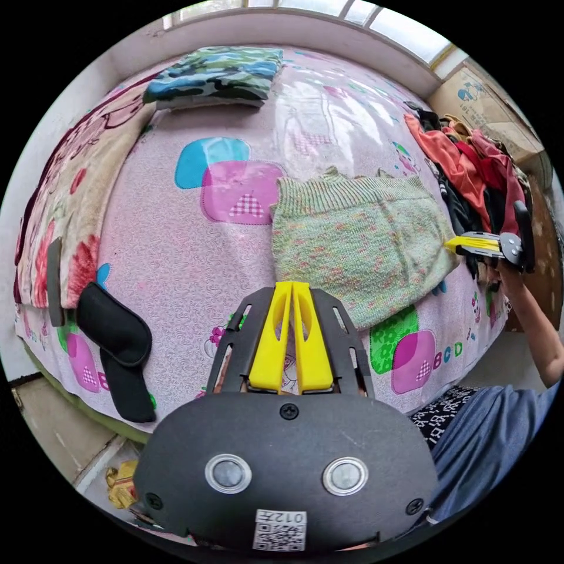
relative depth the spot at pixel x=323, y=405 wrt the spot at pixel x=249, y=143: -21.8 cm
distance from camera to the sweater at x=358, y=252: 22.7 cm
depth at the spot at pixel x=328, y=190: 24.8 cm
